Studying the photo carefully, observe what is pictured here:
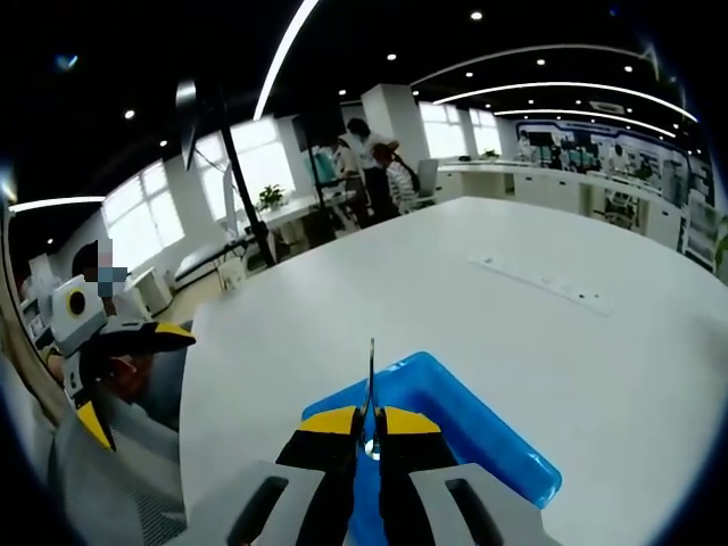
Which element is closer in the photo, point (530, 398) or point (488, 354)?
point (530, 398)

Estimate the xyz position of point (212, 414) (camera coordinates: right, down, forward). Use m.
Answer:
(-0.204, 0.161, 0.240)

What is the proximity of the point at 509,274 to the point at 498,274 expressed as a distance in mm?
20

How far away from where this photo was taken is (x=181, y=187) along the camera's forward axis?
9.213 feet

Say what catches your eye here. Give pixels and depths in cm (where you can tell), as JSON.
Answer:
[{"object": "container", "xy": [489, 437], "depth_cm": 13.6}, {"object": "tweezers", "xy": [372, 369]}]

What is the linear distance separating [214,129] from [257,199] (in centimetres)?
158.6

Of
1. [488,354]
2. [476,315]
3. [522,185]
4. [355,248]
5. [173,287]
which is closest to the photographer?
[488,354]

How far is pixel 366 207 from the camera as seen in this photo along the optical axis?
2.590 m

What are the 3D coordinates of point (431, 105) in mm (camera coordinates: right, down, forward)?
(1434, -4148, 3973)

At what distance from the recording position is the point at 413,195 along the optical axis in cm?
185.7

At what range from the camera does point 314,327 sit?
37.2 centimetres

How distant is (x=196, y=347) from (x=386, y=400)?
1.340 feet

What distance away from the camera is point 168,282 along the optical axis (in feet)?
10.416

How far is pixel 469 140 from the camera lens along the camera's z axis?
4699mm

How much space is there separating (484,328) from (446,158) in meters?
5.339

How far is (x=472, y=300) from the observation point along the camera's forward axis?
0.339 metres

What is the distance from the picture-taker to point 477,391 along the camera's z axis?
20.9cm

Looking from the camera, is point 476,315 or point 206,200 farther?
point 206,200
